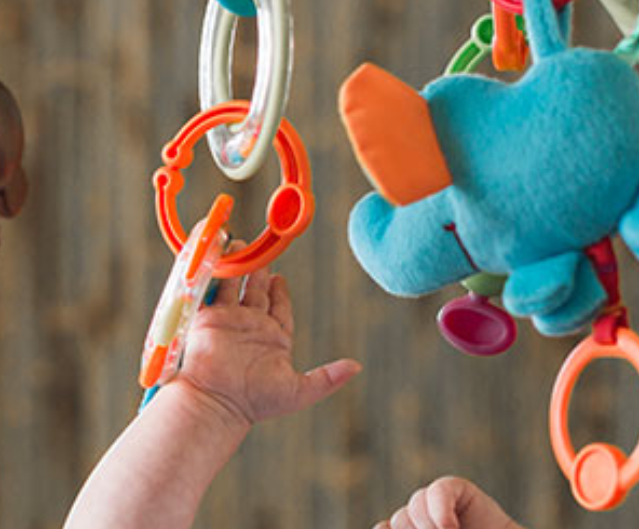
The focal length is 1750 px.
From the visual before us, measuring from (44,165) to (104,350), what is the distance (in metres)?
0.22

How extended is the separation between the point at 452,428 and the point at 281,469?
217mm

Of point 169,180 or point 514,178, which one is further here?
point 169,180

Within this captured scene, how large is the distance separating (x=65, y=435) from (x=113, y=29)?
1.51 feet

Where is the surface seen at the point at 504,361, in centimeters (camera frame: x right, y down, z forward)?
(22, 11, 206)

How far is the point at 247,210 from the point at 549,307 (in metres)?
1.32

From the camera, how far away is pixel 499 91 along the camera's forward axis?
0.63 meters

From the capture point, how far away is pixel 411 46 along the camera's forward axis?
208cm

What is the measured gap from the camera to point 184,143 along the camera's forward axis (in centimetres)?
74

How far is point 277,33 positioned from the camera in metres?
0.71

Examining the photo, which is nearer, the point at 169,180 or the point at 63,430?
the point at 169,180

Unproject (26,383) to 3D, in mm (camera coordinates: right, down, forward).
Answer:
(-321, 130, 1909)

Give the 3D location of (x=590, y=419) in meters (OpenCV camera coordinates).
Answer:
(0.33, 0.19, 2.11)

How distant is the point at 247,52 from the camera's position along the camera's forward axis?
1.97 m

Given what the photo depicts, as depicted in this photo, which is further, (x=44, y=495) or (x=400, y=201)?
(x=44, y=495)

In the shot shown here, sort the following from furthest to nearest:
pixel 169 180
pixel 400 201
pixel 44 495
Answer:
1. pixel 44 495
2. pixel 169 180
3. pixel 400 201

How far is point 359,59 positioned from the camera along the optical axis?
2.06 meters

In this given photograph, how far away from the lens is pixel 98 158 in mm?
1960

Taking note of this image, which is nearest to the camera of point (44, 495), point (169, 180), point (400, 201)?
point (400, 201)

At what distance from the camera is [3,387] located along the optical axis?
6.24ft

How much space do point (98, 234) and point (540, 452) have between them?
1.91 ft

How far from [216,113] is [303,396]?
13 centimetres

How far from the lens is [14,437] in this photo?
1.90 meters
